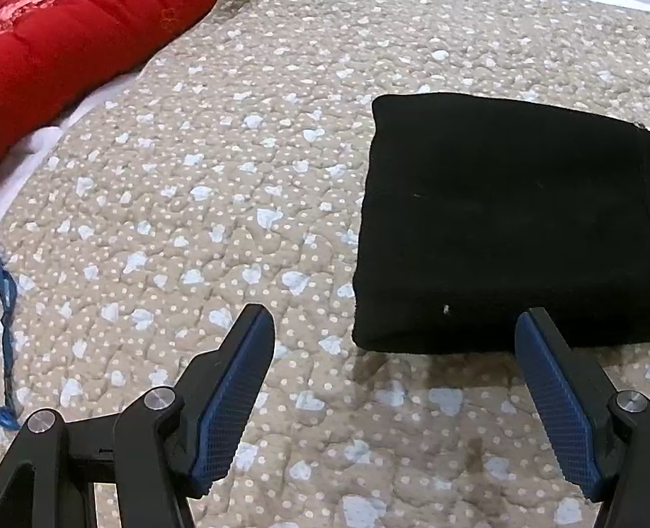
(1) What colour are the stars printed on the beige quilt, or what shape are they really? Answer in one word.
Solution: Hearts
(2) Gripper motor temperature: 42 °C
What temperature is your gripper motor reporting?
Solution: 42 °C
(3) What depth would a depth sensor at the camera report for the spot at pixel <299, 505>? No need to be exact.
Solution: Close to 168 mm.
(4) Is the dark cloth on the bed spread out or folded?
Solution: The dark cloth is folded into a neat bundle.
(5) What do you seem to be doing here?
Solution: You seem to be folding or handling a piece of cloth on a bed.
